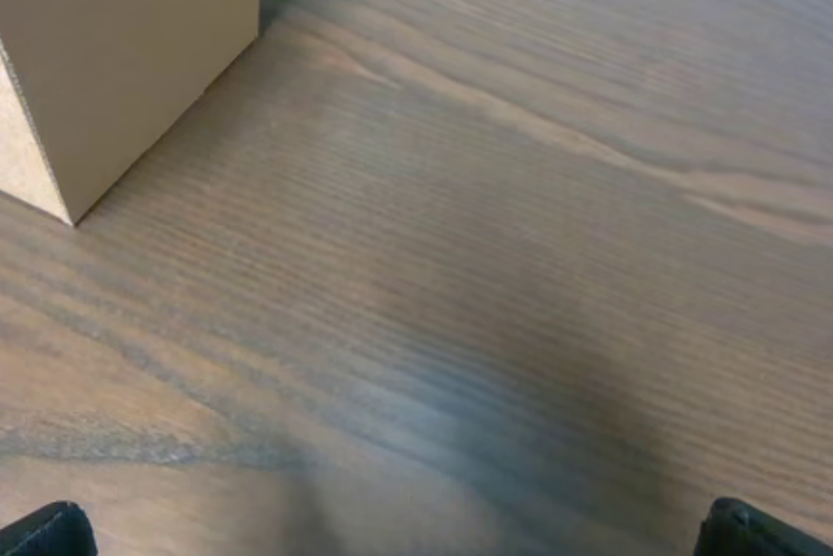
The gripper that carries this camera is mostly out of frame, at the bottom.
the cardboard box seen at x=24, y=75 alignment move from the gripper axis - 0.10 m left; 0.06 m up
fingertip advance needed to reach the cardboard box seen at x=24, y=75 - 0.11 m
